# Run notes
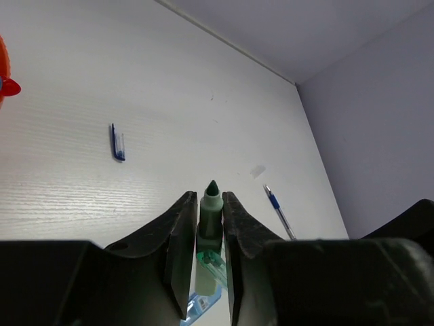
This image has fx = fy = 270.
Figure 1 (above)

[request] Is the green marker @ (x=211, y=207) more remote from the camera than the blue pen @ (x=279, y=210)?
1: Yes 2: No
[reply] 2: No
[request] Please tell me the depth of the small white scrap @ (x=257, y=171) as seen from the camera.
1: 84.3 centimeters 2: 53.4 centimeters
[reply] 2: 53.4 centimeters
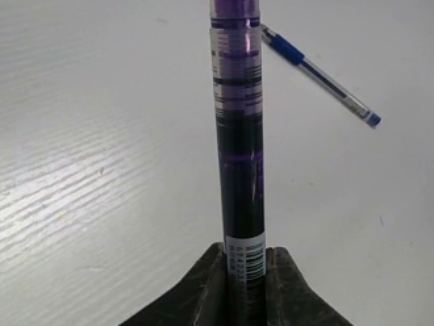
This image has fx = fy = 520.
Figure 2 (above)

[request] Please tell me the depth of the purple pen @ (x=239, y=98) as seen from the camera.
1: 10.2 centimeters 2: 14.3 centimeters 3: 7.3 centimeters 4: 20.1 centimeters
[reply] 1: 10.2 centimeters
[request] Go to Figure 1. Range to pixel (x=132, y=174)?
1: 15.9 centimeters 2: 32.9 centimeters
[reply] 2: 32.9 centimeters
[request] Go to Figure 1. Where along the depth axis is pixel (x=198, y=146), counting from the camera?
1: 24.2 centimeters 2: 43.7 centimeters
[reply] 2: 43.7 centimeters
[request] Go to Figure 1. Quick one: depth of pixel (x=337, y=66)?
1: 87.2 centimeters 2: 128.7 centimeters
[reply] 1: 87.2 centimeters
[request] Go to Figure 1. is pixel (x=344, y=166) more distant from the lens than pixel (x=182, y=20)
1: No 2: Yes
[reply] 2: Yes
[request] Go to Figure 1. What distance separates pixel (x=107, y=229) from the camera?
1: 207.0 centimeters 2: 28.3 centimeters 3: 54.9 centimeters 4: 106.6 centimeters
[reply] 2: 28.3 centimeters
